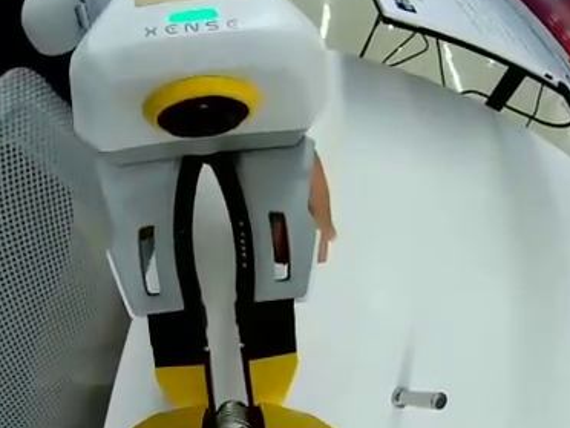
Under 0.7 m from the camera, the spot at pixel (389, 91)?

yes

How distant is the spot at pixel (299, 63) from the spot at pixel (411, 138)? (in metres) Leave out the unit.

0.320

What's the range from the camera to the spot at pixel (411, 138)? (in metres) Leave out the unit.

0.351

